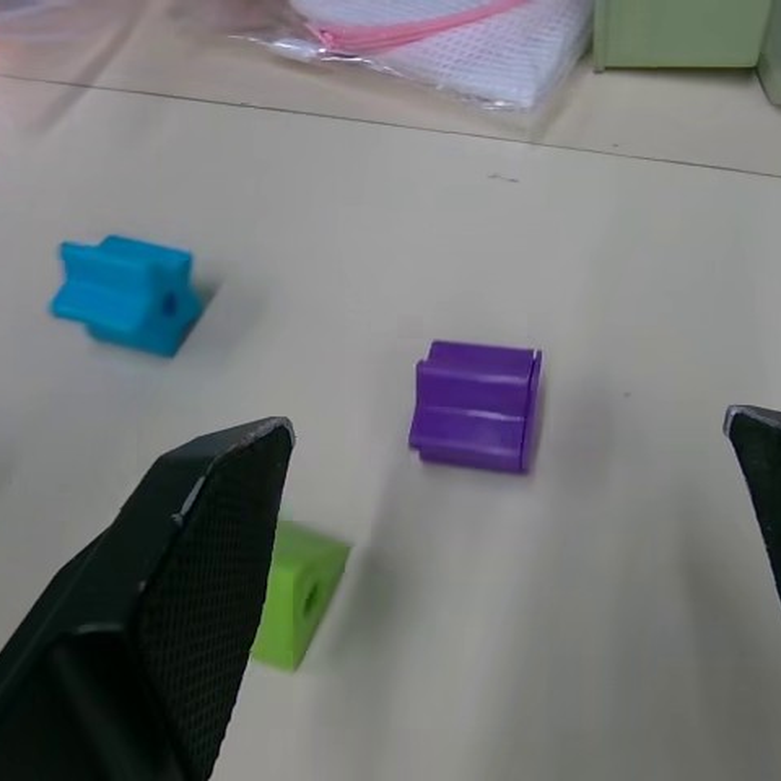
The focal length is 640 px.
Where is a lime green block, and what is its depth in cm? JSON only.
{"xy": [295, 594], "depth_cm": 13.6}
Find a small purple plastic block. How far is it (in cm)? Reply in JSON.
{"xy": [475, 407], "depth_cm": 16.2}
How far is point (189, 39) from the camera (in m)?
0.330
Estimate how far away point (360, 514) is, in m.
0.165
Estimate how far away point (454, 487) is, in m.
0.168
